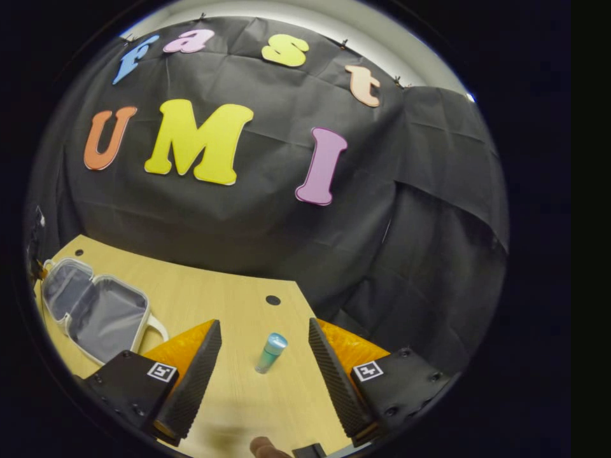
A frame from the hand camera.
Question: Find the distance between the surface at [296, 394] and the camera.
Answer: 34.0 centimetres

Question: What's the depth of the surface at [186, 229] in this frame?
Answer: 65.1 centimetres

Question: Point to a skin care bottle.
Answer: [270, 353]

